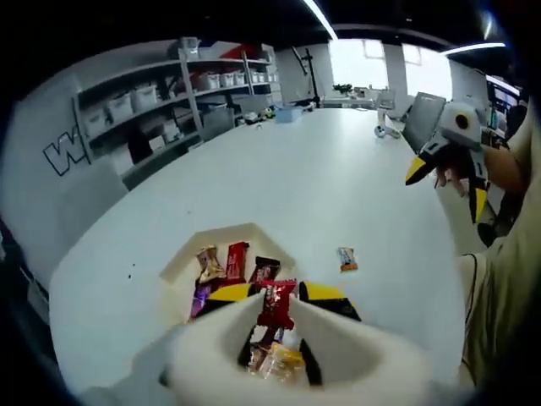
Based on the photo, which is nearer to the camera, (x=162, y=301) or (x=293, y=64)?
(x=162, y=301)

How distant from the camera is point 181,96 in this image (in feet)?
5.571

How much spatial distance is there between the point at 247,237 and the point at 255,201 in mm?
128

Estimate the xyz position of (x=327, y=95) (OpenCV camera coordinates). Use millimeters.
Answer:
(1120, -2289, 3136)

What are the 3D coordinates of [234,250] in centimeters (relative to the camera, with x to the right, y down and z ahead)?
(-6.3, 7.4, 27.1)

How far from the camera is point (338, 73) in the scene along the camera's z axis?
3.857 meters

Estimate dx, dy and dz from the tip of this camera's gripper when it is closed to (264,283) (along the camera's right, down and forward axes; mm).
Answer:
(-6, 14, 10)

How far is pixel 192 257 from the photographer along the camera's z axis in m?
0.281

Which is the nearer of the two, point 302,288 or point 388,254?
point 302,288

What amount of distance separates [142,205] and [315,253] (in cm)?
61.6

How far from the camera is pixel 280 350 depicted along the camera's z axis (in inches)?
5.69

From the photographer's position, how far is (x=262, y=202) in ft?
1.322

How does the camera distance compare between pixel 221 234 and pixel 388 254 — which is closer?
pixel 388 254

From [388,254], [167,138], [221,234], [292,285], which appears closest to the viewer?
[292,285]

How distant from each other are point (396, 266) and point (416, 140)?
89.8 cm

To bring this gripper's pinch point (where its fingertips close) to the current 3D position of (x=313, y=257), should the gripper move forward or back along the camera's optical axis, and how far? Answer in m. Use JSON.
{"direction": "forward", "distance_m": 0.137}

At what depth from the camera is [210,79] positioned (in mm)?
2106

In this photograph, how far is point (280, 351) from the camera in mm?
144

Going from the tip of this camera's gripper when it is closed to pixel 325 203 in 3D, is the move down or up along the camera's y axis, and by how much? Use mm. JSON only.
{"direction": "up", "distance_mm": 52}

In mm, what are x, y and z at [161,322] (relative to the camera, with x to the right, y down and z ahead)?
(-173, 183, 188)

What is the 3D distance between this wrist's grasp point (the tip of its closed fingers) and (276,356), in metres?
0.114

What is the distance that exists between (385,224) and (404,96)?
5.564 m

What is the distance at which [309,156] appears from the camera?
0.575 m

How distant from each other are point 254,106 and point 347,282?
285.1 centimetres

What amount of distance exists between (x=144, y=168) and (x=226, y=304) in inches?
99.96

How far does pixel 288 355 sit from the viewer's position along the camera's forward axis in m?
0.138

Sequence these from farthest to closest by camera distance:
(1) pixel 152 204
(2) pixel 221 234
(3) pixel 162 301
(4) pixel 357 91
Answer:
(4) pixel 357 91 > (1) pixel 152 204 > (2) pixel 221 234 > (3) pixel 162 301
